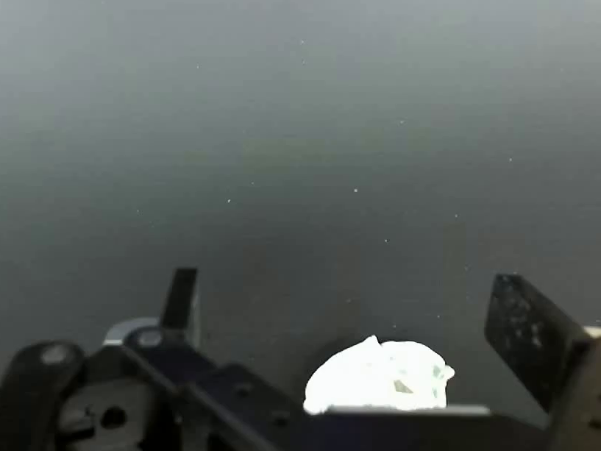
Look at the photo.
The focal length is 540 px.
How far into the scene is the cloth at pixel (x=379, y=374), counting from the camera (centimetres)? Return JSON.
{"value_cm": 49.2}
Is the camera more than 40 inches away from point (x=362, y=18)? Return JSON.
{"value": false}
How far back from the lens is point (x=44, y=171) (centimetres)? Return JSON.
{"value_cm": 48.8}
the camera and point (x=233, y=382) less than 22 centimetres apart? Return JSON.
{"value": true}
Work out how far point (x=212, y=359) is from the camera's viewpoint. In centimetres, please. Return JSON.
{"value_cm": 56.6}
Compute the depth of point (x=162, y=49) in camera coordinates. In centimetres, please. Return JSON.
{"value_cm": 46.6}
